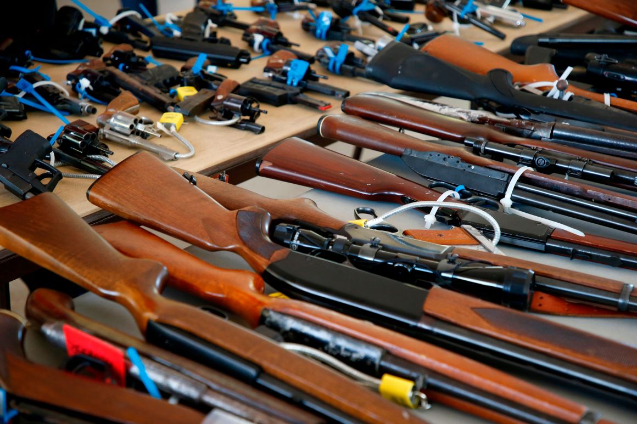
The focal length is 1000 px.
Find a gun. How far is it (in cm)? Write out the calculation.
Pixel: (324, 324)
Edge pixels: (99, 229), (576, 412)
Apparent span = sqrt((576 - 99)^2 + (412 - 229)^2) = 511 px
Physical span ≈ 73.7 cm
Depth = focal length * physical span / apparent span = 1000 * 73.7 / 511 = 144.2 cm
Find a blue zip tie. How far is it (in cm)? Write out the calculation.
Pixel: (39, 98)
Edge pixels: (18, 80), (70, 123)
Apparent span = sqrt((70 - 18)^2 + (123 - 80)^2) = 67 px
Physical span ≈ 15.0 cm
Depth = focal length * physical span / apparent span = 1000 * 15.0 / 67 = 223.9 cm
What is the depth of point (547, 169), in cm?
198.2
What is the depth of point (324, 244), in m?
1.63
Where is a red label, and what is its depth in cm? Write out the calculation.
Pixel: (95, 351)
Edge pixels: (62, 327), (126, 371)
Apparent span = sqrt((126 - 62)^2 + (371 - 327)^2) = 78 px
Physical span ≈ 10.6 cm
Depth = focal length * physical span / apparent span = 1000 * 10.6 / 78 = 135.9 cm
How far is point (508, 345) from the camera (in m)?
1.43
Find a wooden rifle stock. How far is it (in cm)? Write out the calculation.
Pixel: (377, 335)
Edge pixels: (98, 229), (580, 416)
Apparent span = sqrt((580 - 98)^2 + (416 - 229)^2) = 517 px
Physical span ≈ 75.4 cm
Depth = focal length * physical span / apparent span = 1000 * 75.4 / 517 = 145.8 cm
